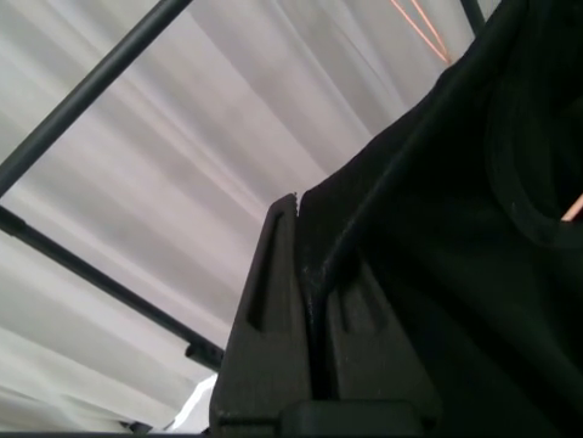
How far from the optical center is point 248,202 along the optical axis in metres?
1.36

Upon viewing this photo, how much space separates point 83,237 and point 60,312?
10.47 inches

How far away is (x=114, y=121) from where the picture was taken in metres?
1.06

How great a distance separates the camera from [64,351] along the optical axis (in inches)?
48.45

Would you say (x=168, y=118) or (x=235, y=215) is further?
(x=235, y=215)

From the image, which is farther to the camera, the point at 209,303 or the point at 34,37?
the point at 209,303

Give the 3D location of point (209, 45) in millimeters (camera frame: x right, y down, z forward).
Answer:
(-229, -482, 1093)

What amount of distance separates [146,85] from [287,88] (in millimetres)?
431

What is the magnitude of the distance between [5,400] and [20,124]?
2.984 feet

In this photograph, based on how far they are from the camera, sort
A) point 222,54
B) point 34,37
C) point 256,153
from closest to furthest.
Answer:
point 34,37
point 222,54
point 256,153

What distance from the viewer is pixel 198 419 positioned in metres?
1.49

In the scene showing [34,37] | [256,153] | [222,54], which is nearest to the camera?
[34,37]

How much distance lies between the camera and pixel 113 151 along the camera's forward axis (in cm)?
109.4

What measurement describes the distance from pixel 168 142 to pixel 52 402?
966 millimetres

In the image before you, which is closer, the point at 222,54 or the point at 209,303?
the point at 222,54

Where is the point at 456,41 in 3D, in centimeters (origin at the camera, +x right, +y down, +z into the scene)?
(58.6, -63.4, 145.9)

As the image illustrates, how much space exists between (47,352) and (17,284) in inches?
9.92

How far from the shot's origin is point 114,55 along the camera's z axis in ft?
1.45

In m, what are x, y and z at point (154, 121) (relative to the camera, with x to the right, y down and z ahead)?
(-0.392, -0.280, 1.115)

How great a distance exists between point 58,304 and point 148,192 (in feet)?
1.48

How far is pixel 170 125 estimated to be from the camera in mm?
1138

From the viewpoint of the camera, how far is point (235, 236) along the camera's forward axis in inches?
54.66

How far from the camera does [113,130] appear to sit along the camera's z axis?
107.3cm
